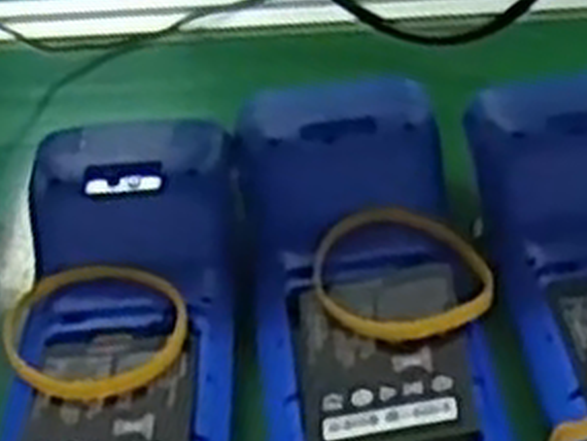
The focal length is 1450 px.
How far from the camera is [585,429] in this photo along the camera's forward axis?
0.474m

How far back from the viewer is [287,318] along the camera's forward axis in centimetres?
53.9

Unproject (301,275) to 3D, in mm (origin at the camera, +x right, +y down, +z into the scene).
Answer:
(3, 21, 553)

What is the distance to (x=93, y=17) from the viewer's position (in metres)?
0.749

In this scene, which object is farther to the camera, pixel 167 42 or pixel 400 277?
pixel 167 42

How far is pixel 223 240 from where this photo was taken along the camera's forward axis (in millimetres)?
565

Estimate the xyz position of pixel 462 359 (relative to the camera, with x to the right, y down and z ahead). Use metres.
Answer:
(0.058, 0.048, 0.496)

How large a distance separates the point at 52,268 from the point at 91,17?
225mm

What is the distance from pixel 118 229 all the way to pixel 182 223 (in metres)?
0.025

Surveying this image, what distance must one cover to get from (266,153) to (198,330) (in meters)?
0.086

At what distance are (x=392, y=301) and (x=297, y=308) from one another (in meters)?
0.037

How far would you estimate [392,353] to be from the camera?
507 millimetres

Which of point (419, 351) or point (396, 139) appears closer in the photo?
point (419, 351)

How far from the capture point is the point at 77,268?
1.796ft

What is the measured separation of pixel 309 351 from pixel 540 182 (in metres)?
0.119

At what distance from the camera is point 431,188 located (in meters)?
0.579

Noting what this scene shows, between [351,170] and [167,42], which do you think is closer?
[351,170]

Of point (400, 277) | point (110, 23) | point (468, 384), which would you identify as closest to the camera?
point (468, 384)

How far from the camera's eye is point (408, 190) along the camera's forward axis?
0.572m

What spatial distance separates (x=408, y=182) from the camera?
1.882 feet

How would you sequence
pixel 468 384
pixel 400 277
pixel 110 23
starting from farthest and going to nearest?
pixel 110 23
pixel 400 277
pixel 468 384

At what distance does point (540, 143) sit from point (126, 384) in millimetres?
185

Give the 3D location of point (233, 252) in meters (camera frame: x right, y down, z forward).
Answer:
(-0.023, 0.012, 0.563)
